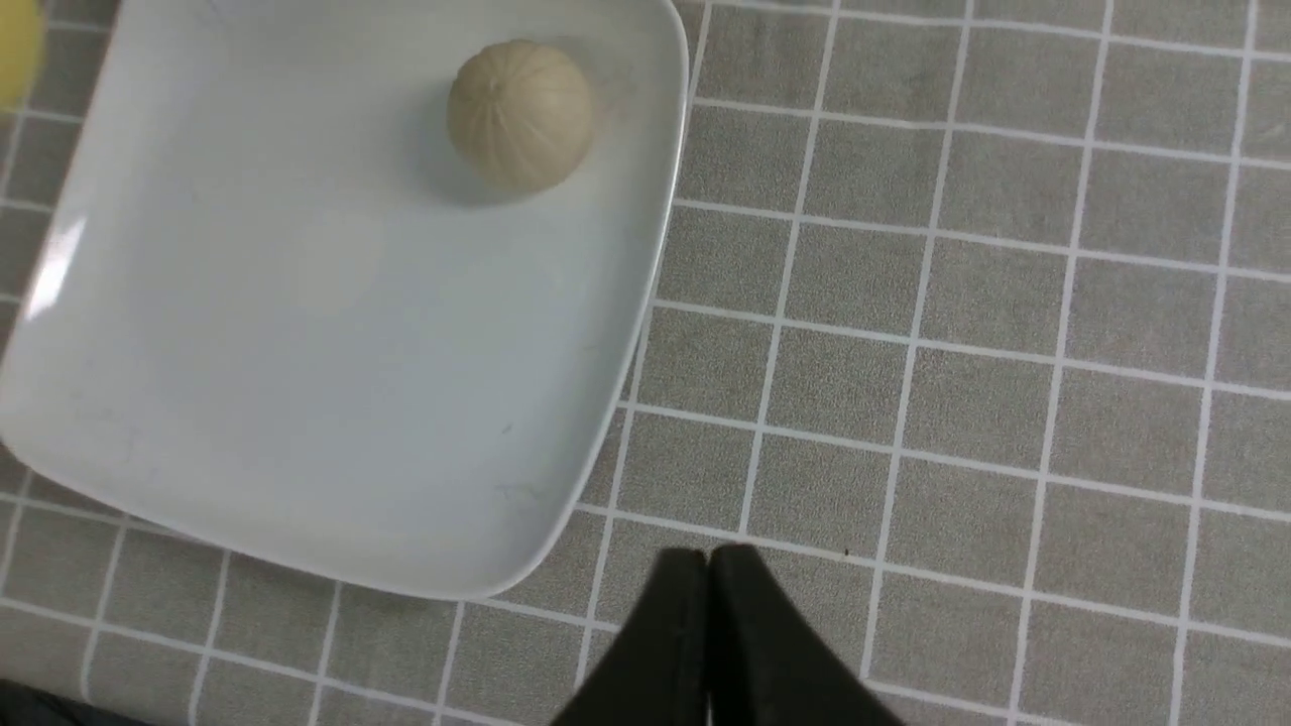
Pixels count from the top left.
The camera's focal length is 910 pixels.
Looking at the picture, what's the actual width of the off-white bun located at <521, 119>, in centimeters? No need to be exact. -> It measures about 5 cm.
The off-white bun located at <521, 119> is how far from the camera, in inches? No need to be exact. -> Depth: 13 in.
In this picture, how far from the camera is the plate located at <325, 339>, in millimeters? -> The depth is 361 mm.
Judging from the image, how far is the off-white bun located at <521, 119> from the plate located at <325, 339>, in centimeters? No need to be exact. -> About 12 cm apart.
